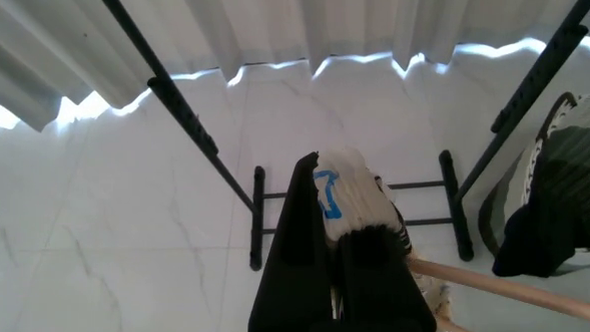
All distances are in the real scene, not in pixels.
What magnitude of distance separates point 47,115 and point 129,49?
556 mm

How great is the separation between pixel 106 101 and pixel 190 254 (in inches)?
33.38

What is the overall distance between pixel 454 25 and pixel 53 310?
5.943 ft

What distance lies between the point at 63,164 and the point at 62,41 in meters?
0.53

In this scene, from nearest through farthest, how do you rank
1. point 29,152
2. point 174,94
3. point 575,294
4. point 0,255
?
point 174,94 → point 575,294 → point 0,255 → point 29,152

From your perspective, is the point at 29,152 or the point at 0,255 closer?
the point at 0,255

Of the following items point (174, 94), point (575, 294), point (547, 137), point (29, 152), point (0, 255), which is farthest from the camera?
point (29, 152)

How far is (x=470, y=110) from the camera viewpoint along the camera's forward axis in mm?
1319

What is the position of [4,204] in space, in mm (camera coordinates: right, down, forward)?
(-1253, 164, 1384)

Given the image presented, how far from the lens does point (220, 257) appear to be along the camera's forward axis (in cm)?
117.2

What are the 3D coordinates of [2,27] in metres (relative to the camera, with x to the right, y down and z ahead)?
(-1.080, -0.511, 1.199)

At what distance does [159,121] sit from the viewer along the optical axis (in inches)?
58.35

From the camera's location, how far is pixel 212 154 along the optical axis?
82.8 cm

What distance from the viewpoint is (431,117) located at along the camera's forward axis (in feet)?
4.36

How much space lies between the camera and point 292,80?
149.7 cm

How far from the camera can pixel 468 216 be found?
112.5 centimetres

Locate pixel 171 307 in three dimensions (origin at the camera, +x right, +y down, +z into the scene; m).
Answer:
(-0.424, 0.488, 1.108)

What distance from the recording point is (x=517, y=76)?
135.7 cm

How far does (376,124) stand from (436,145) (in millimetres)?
246

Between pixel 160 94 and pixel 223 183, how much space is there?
735 mm

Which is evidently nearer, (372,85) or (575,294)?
(575,294)

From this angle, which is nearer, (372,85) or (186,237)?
(186,237)

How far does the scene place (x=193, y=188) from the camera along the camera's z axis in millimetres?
1316
